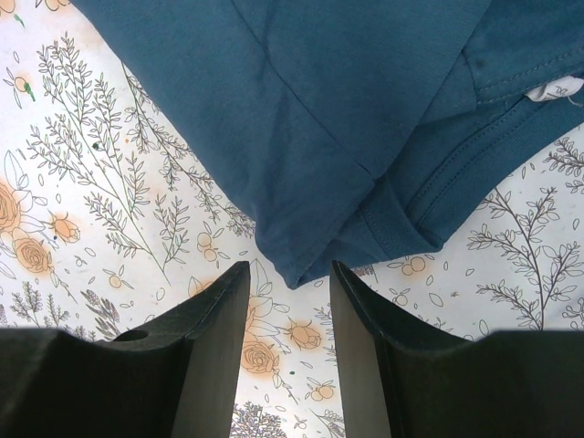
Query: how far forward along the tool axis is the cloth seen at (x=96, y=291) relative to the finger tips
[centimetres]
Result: 4.1cm.
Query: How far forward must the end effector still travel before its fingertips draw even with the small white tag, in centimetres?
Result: 5.7cm.
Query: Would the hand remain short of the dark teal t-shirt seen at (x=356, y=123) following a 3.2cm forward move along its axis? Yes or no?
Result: Yes.
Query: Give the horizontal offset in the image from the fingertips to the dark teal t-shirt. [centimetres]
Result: Right: 3.1cm.
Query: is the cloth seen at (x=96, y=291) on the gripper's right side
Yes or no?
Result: No.
